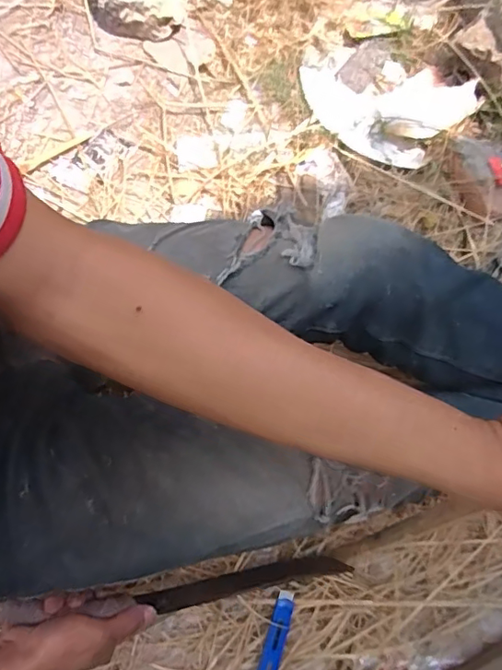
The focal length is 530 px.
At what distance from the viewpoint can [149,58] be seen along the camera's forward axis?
0.967 m

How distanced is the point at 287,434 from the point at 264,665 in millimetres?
483

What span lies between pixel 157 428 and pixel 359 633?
398 mm

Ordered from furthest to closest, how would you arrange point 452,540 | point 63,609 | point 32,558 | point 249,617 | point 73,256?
point 452,540
point 249,617
point 63,609
point 32,558
point 73,256

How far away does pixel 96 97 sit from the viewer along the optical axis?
3.044 ft

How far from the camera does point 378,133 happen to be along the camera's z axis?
0.923 m

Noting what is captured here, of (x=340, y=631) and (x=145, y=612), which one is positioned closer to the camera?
(x=145, y=612)

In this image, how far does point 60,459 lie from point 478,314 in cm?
45.1

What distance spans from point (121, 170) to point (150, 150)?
0.200 feet

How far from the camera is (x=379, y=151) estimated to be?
2.983 feet

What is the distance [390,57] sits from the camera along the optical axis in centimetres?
96.2

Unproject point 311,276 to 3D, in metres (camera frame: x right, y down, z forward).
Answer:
(0.052, -0.054, 0.510)

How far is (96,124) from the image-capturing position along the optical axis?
0.919 meters

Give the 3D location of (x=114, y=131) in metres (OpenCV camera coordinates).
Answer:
(-0.247, -0.358, 0.916)

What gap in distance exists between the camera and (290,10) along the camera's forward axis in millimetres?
994

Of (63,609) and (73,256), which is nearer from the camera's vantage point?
(73,256)

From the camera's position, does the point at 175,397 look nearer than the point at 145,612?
Yes

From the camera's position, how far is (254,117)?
3.093 feet

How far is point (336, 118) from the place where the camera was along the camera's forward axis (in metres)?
0.941

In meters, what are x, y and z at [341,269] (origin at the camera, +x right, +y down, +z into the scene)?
(0.079, -0.061, 0.513)

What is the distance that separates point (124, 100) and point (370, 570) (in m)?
0.856

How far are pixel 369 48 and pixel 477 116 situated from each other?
226mm

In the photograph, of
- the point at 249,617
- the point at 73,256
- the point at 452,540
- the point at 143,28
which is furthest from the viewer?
the point at 143,28
